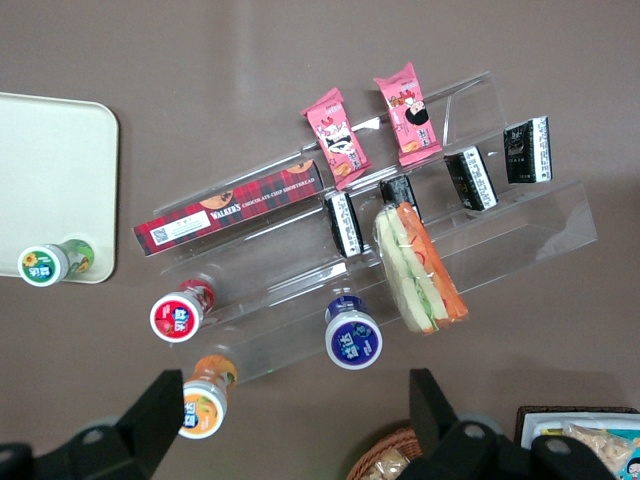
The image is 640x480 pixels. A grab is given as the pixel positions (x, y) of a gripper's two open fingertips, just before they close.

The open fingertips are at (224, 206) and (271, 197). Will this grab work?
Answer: No

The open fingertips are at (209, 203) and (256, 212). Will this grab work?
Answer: No

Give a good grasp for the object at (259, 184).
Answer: [[224, 185], [242, 230]]

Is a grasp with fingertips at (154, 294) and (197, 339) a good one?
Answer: Yes

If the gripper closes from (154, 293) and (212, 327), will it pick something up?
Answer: Yes

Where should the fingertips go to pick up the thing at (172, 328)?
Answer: [[160, 288], [206, 333]]

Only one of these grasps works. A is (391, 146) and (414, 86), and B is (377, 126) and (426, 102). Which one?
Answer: B

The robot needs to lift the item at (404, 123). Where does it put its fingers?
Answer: [[377, 132], [433, 116]]

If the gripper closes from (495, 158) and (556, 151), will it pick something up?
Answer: Yes

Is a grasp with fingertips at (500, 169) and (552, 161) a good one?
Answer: Yes

